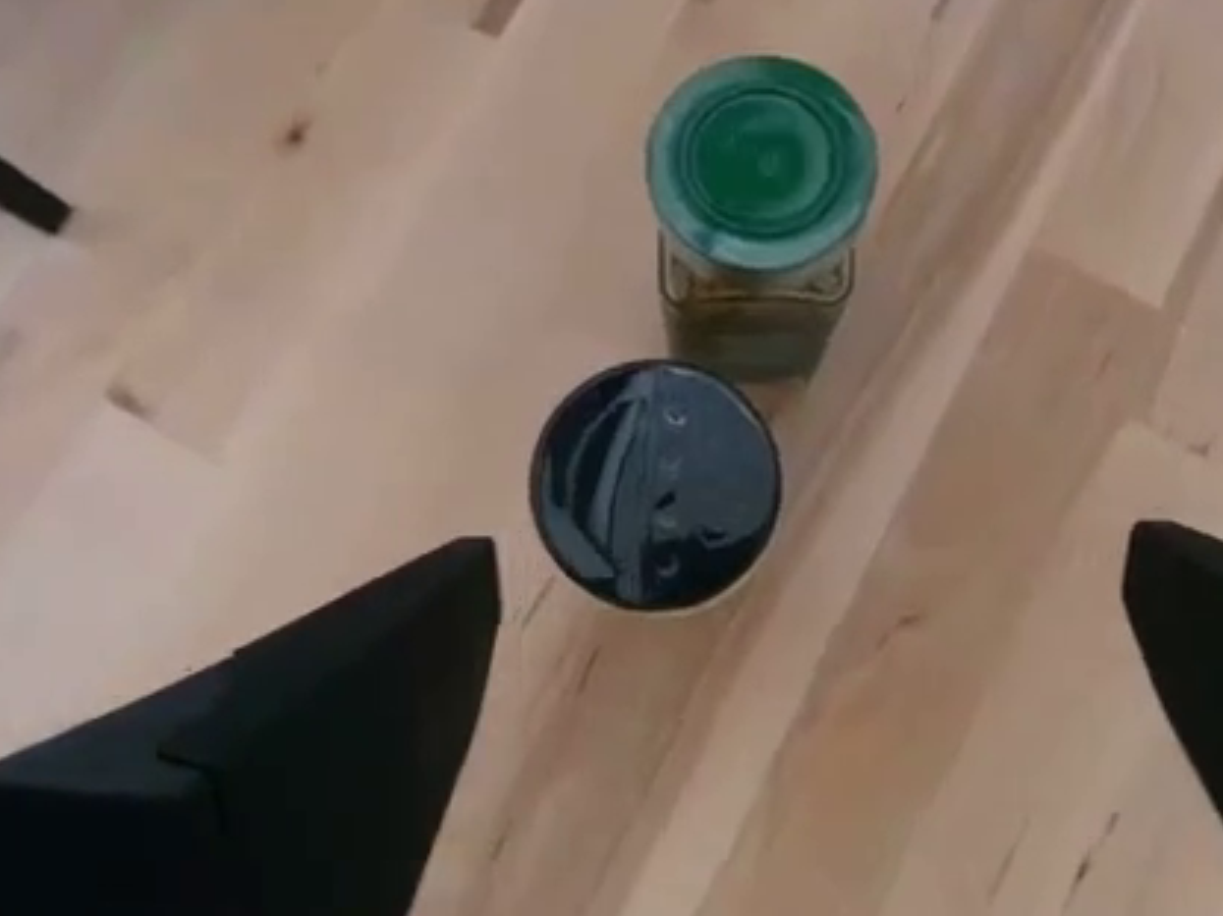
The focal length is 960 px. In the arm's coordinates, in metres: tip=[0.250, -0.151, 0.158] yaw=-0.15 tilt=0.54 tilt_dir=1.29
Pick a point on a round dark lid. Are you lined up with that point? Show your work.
Round dark lid: at (655, 455)
Spot straight below the gripper: (754, 582)
Gap right in the image ~ -0.017 m
Gap up in the image ~ 0.023 m
Image right, in the arm's axes = (cos(yaw), sin(yaw)) = (cos(-0.15), sin(-0.15)) = (0.989, -0.149)
Image up, in the arm's axes = (-sin(yaw), cos(yaw)) = (0.149, 0.989)
Move = gap right * image right + gap up * image up = -0.017 * (0.989, -0.149) + 0.023 * (0.149, 0.989) = (-0.013, 0.025) m
New position = tip + move = (0.250, -0.151) + (-0.013, 0.025) = (0.237, -0.126) m
Distance to move = sqrt((-0.013)**2 + 0.025**2) = 0.028 m
Lined up (within 0.02 m)? 0.028 >= 0.02, so no
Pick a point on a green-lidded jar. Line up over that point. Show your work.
Green-lidded jar: at (758, 148)
Spot straight below the gripper: (754, 582)
Gap right in the image ~ 0.003 m
Gap up in the image ~ 0.082 m
Image right, in the arm's axes = (cos(yaw), sin(yaw)) = (cos(-0.15), sin(-0.15)) = (0.989, -0.149)
Image up, in the arm's axes = (-sin(yaw), cos(yaw)) = (0.149, 0.989)
Move = gap right * image right + gap up * image up = 0.003 * (0.989, -0.149) + 0.082 * (0.149, 0.989) = (0.015, 0.081) m
New position = tip + move = (0.250, -0.151) + (0.015, 0.081) = (0.265, -0.070) m
Distance to move = sqrt(0.015**2 + 0.081**2) = 0.082 m
Lined up before moving (within 0.02 m)? 0.082 >= 0.02, so no
